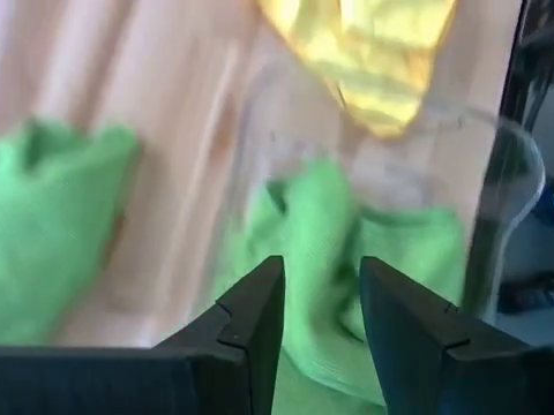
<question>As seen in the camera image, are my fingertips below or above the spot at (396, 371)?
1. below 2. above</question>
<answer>2</answer>
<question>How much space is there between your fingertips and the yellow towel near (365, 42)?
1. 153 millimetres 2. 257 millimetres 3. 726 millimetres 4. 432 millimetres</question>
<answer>2</answer>
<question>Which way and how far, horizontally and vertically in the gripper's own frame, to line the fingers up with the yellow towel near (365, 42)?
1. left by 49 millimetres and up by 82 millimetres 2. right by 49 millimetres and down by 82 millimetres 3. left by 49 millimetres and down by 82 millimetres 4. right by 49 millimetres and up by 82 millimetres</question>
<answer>4</answer>
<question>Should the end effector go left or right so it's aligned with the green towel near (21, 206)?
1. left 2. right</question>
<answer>1</answer>
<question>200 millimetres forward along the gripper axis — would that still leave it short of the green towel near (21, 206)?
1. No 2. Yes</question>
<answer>1</answer>
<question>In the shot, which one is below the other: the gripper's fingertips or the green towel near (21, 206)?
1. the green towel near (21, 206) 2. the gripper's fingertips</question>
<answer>2</answer>
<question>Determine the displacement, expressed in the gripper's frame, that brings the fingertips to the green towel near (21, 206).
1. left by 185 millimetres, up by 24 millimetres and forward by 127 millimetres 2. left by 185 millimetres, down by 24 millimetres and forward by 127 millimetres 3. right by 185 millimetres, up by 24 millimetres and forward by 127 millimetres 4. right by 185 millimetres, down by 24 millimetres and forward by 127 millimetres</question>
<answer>2</answer>
